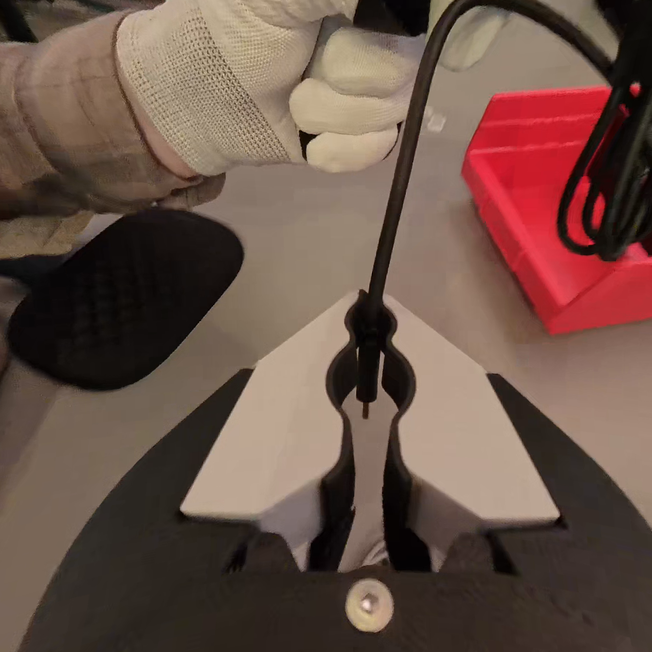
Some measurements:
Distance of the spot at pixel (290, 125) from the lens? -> 19.6 cm.
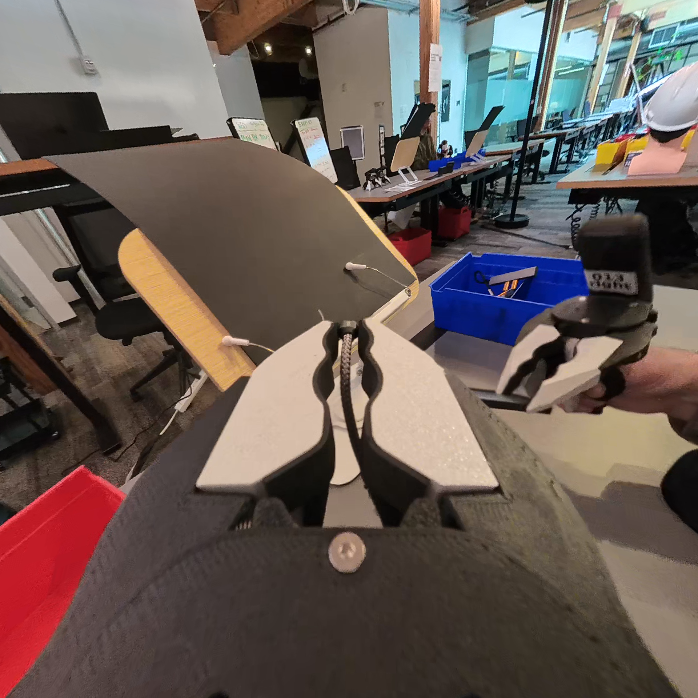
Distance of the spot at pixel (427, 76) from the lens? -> 367.3 cm.
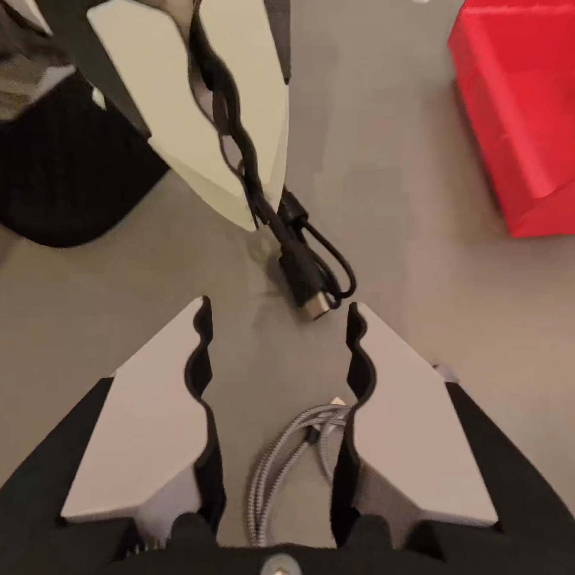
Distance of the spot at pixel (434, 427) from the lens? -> 7.5 cm.
